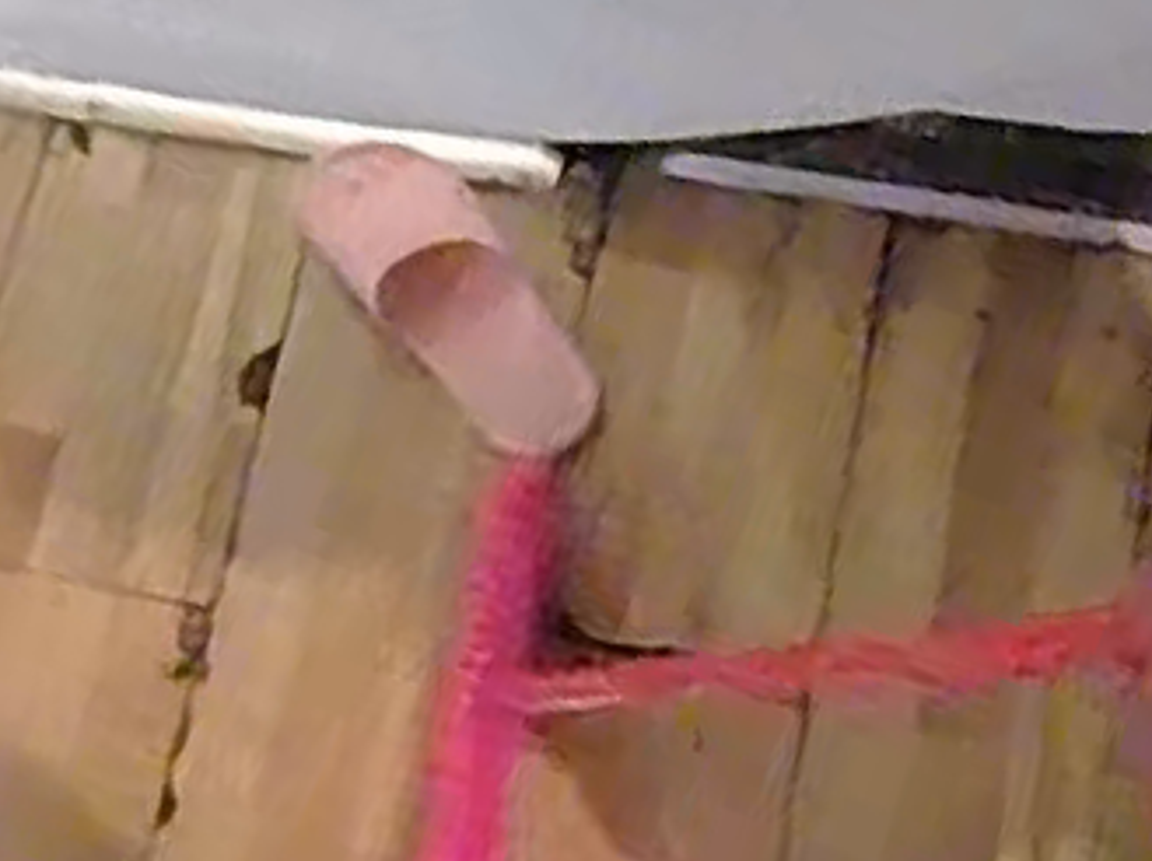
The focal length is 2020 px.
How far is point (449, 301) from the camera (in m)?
1.317
